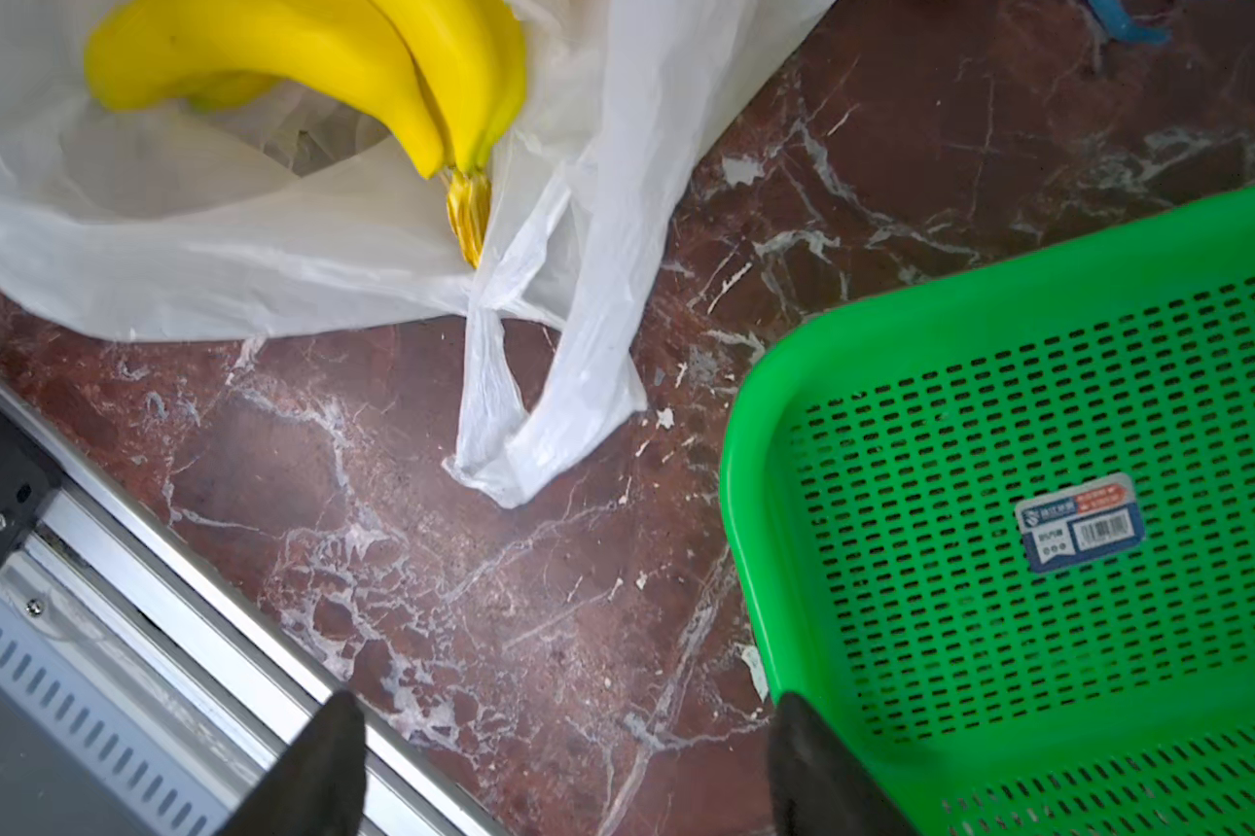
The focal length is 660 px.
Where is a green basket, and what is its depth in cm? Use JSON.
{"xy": [1207, 725], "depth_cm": 31.4}
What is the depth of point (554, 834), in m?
0.36
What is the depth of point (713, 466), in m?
0.34
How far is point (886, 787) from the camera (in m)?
0.33
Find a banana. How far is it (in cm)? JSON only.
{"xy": [241, 9], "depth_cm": 21.6}
